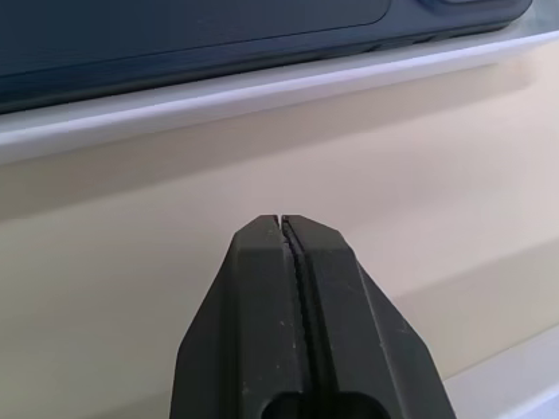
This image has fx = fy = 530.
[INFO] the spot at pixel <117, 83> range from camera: 9.4 cm
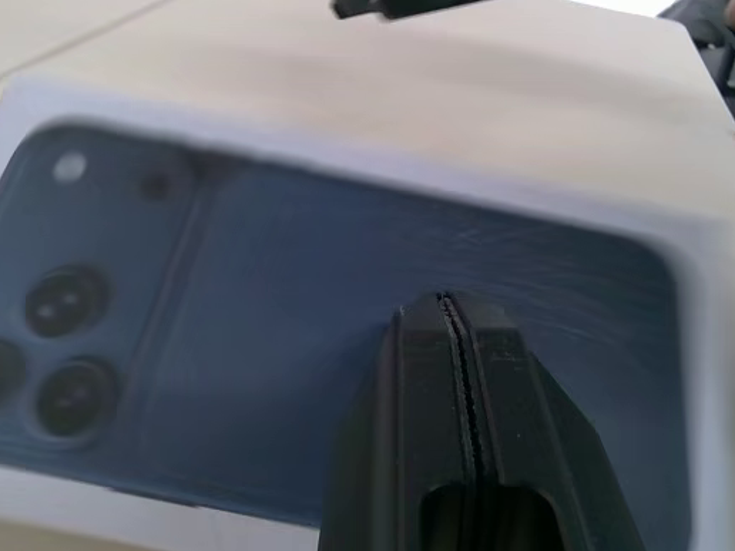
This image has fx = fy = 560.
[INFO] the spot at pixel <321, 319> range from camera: 11.0 cm
